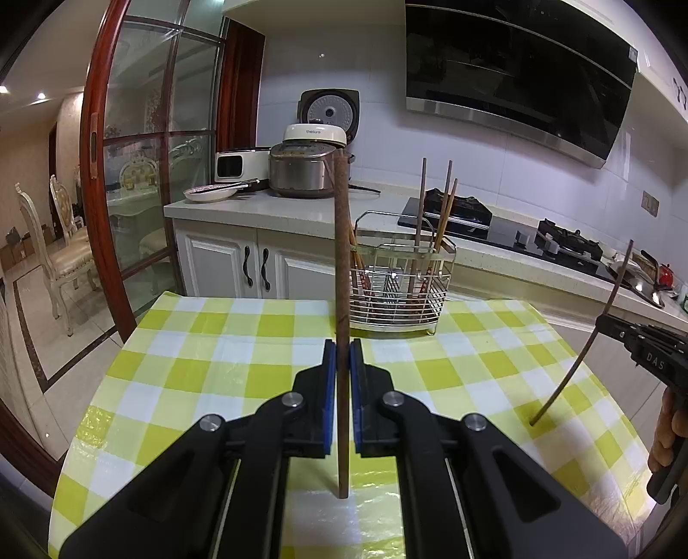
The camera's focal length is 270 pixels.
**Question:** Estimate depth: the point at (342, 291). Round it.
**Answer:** ~11 centimetres

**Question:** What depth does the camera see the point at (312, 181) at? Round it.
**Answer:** ~80 centimetres

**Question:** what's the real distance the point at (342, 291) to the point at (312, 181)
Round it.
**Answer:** ~77 centimetres

